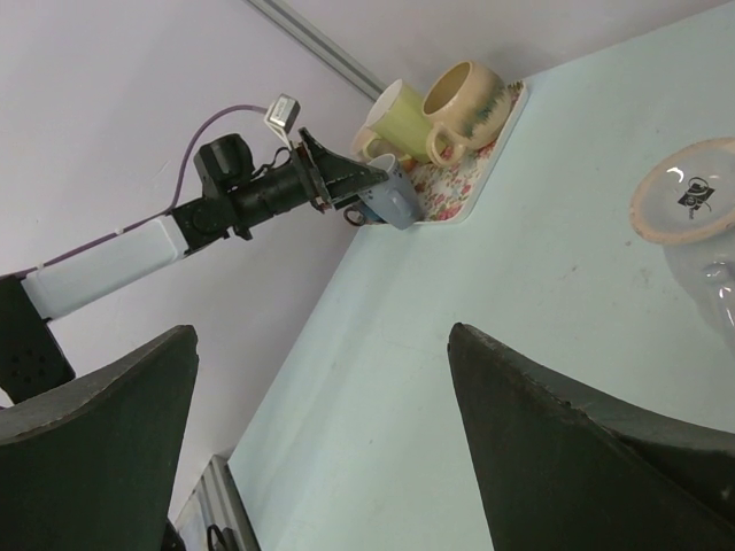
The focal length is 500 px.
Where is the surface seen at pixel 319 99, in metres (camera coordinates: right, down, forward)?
(-0.088, -0.319, 0.891)

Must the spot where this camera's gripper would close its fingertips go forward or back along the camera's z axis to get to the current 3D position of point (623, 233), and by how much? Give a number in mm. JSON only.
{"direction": "forward", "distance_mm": 270}

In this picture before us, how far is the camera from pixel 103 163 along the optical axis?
2.460 feet

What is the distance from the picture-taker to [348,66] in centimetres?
88.6

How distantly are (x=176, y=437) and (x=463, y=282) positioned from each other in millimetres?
460

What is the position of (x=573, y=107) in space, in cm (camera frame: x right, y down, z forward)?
(22.5, -18.5, 56.2)

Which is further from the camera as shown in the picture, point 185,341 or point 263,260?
point 263,260

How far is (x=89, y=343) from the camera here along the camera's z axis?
30.29 inches

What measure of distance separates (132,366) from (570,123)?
1.820 ft

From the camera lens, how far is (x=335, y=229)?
928mm

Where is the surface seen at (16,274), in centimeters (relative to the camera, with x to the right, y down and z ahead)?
(-36.7, -0.1, 48.4)

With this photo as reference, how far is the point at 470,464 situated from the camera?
0.419 m

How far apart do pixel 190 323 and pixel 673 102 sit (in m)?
0.728

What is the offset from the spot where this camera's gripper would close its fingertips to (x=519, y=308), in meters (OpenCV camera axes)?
(0.152, 0.013, 0.319)

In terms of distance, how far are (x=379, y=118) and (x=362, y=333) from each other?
30.4 cm

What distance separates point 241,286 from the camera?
0.867 meters

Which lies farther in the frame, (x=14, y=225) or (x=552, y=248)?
(x=14, y=225)

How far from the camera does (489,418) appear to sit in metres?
0.118

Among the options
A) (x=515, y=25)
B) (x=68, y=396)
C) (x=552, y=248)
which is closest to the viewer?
(x=68, y=396)

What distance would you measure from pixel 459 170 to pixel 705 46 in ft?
0.956

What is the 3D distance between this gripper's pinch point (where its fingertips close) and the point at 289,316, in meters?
0.775

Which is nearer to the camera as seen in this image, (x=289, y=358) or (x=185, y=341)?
(x=185, y=341)

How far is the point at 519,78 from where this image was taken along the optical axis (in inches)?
27.93

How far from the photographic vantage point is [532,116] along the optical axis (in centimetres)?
61.6

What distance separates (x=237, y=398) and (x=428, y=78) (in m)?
0.648

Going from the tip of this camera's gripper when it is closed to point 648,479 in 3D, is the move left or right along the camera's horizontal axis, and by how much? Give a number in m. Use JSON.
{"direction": "right", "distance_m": 0.047}

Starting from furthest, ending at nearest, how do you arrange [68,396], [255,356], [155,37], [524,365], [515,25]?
[255,356], [155,37], [515,25], [524,365], [68,396]
